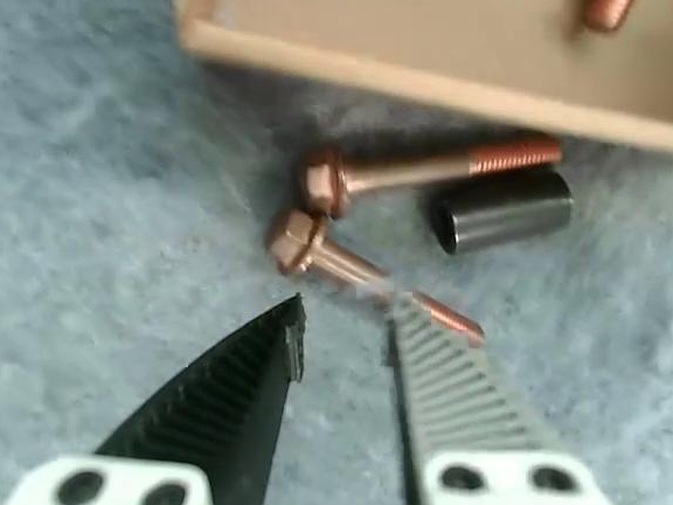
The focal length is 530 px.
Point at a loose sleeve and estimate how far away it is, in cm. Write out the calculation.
Position in the image: (502, 209)
Edge pixels: (430, 224), (571, 191)
Apparent size = √((571 - 430)² + (224 - 191)²) = 145 px
Physical size ≈ 4.1 cm
Depth = focal length · physical size / apparent size = 530 · 4.1 / 145 = 15.0 cm
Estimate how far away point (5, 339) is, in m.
0.15
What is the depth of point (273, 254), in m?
0.15
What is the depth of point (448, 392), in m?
0.09
